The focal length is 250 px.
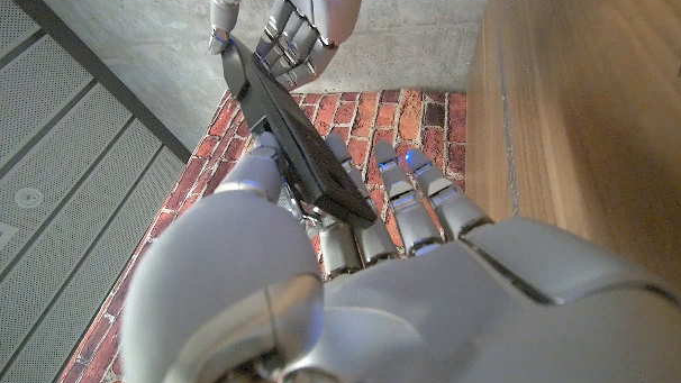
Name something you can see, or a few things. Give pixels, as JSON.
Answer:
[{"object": "stapler", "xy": [297, 138]}]

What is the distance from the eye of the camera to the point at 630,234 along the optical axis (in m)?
0.14

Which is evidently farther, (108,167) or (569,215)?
(108,167)

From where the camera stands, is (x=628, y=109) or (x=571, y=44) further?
(x=571, y=44)

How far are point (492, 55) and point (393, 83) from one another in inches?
14.70

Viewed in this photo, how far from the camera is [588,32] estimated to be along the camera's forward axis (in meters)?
0.21

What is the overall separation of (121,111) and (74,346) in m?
1.03

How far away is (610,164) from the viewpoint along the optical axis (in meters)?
0.16

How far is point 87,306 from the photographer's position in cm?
114.3

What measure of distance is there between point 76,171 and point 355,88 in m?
1.24

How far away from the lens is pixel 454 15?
0.66 m

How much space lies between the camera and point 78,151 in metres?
1.07

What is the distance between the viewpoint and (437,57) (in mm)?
746

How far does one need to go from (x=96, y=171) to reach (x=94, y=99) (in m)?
0.29

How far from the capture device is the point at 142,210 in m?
1.34

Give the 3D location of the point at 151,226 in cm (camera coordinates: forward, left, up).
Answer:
(73.8, 57.0, -9.8)

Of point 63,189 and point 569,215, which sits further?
point 63,189

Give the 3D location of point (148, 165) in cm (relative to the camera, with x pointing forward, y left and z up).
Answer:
(135.5, 105.1, 12.8)
